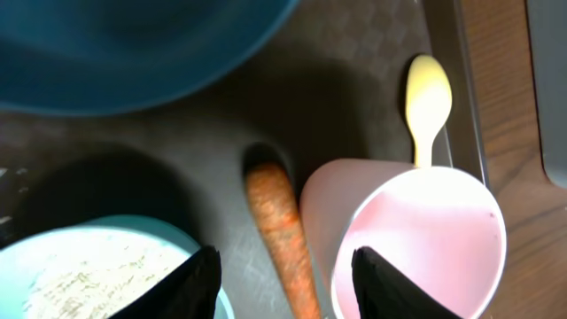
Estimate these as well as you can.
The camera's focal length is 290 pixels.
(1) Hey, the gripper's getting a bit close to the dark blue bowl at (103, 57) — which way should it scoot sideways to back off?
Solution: Right
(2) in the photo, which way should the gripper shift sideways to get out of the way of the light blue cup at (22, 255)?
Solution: Right
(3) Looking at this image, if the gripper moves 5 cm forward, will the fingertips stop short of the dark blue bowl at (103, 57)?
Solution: Yes
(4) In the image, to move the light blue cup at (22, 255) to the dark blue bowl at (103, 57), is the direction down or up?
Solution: Up
